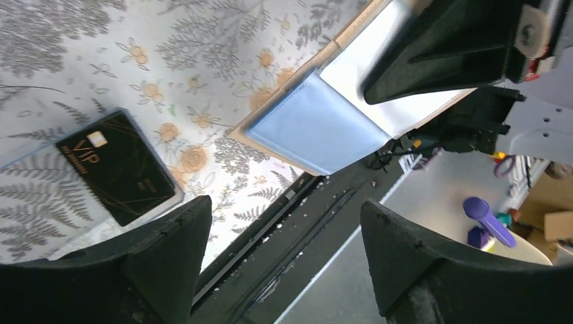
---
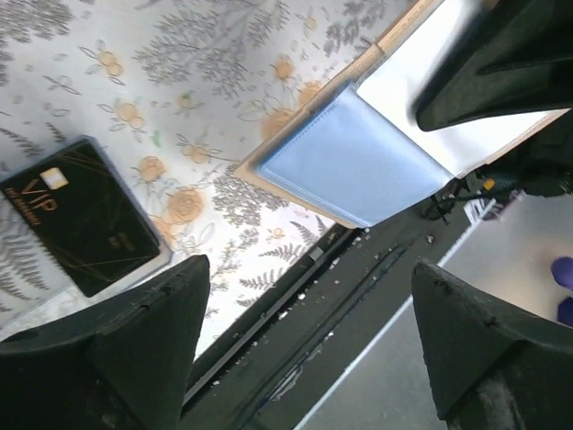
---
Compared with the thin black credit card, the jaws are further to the right in the image.
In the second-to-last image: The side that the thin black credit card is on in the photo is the left.
